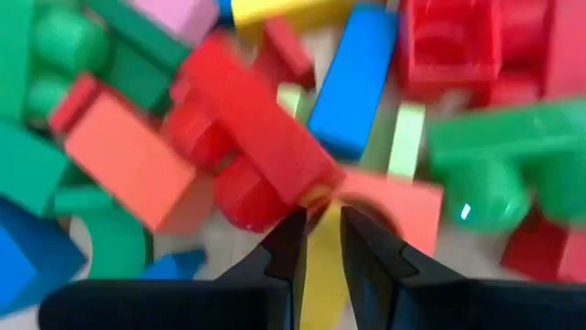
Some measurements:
> Depth reading at the spot at [440, 57]?
1) 554 mm
2) 260 mm
3) 122 mm
4) 1180 mm
3
> What's the depth to the spot at [108, 170]?
1) 122 mm
2) 215 mm
3) 378 mm
4) 69 mm
1
> For this photo, is the spot at [526, 129] or the spot at [33, 267] closer to the camera?
1) the spot at [526, 129]
2) the spot at [33, 267]
1
> Length of the straight line joining the spot at [108, 170] and the spot at [286, 102]?
1) 79 mm
2) 44 mm
3) 141 mm
4) 24 mm
1
> Could you check which is nearer to the camera, the spot at [494, 236] or the spot at [305, 231]?
1) the spot at [494, 236]
2) the spot at [305, 231]
2
> Depth of the spot at [286, 102] from the viewer?
1) 57 mm
2) 123 mm
2
